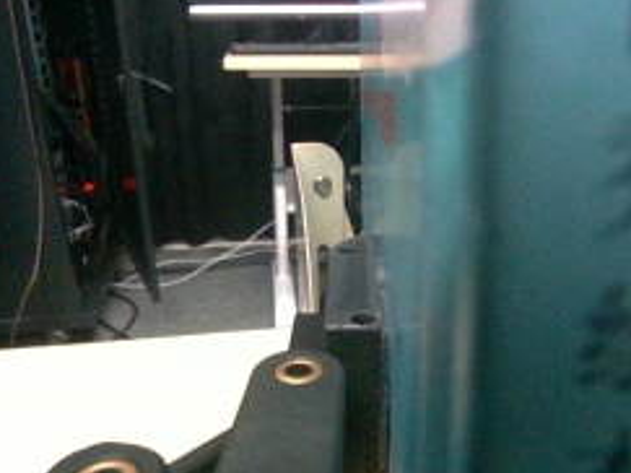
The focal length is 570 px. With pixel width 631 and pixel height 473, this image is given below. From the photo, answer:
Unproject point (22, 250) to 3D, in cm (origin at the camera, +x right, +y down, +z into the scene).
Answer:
(-67.0, 3.4, 133.5)

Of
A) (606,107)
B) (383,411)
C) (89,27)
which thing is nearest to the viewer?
(606,107)

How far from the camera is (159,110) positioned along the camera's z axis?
6.346 ft

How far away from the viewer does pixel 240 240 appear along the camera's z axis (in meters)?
2.113

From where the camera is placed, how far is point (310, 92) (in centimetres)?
187.5

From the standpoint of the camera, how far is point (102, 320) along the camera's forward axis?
1.654 metres

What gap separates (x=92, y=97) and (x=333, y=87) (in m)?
0.760

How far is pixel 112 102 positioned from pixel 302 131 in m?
0.589

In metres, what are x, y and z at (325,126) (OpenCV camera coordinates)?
(0.038, -0.367, 1.911)

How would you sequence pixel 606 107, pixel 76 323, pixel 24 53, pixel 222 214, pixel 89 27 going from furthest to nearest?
1. pixel 222 214
2. pixel 89 27
3. pixel 76 323
4. pixel 24 53
5. pixel 606 107

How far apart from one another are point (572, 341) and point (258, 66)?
4.551 feet

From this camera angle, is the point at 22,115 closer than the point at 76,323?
Yes

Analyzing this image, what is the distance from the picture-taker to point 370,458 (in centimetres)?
9.3

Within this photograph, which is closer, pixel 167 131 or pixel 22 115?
pixel 22 115

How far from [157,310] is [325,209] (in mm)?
1557

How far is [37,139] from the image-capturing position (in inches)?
49.58

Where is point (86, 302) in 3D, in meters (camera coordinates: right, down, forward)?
(-0.618, 0.182, 1.566)

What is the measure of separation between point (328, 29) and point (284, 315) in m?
0.862

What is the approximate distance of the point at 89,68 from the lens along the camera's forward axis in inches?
71.03

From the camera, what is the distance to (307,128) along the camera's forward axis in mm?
1913

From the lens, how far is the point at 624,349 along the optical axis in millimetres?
39

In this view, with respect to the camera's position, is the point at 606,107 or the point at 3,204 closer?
the point at 606,107

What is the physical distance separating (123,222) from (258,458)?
1.814m
